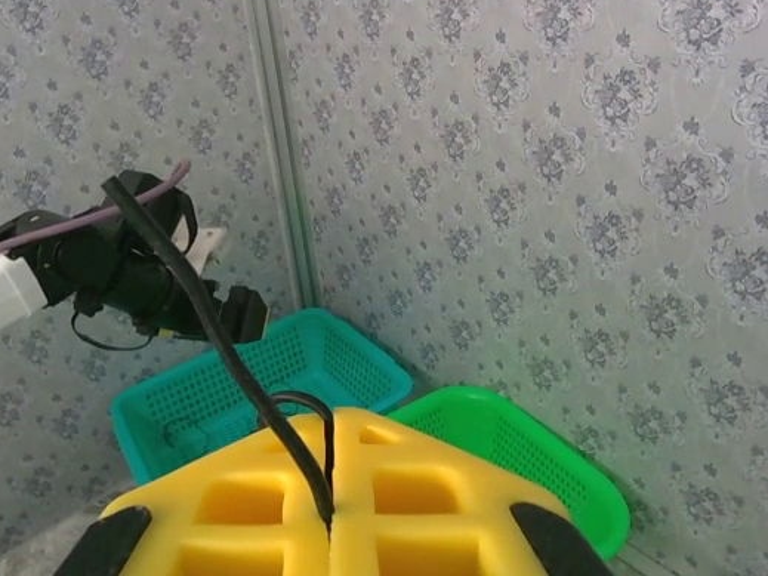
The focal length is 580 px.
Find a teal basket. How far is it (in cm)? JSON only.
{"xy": [182, 413], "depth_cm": 84.8}
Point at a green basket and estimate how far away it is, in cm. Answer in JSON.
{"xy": [465, 416], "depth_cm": 73.2}
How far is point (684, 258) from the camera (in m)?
0.487
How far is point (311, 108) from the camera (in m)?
0.821
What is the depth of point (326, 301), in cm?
98.0
